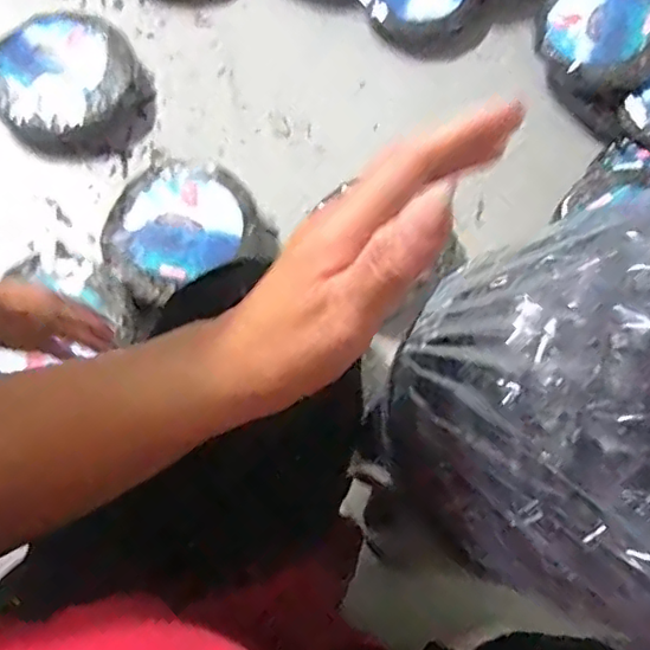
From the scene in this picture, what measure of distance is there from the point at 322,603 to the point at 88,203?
0.69 m

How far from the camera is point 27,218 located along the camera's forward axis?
98.8 centimetres

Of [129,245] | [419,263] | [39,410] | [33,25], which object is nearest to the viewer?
[419,263]

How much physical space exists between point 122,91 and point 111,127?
0.193 feet

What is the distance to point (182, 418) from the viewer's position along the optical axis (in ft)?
1.03

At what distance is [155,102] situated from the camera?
106.7 centimetres

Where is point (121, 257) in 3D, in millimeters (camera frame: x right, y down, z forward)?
(-271, -89, 915)

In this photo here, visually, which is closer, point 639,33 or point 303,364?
point 303,364

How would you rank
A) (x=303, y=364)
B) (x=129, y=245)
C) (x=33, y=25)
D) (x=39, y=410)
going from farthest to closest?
(x=33, y=25)
(x=129, y=245)
(x=39, y=410)
(x=303, y=364)

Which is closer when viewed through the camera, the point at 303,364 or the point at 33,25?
the point at 303,364

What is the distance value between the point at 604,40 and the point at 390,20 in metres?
0.33

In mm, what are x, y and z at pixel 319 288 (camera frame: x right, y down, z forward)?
(-2, -15, 282)

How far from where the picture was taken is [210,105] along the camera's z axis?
1.07 meters

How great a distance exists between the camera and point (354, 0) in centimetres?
109.7

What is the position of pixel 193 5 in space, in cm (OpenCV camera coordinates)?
(-20.9, -51.1, 110.4)

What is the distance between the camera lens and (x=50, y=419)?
327 millimetres

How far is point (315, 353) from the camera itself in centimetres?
28.3

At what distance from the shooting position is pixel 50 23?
105.6 centimetres

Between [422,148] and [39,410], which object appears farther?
[39,410]

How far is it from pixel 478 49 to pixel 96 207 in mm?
663

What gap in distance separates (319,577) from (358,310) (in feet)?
1.21

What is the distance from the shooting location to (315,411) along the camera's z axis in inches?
20.89

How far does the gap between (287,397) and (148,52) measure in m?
0.95
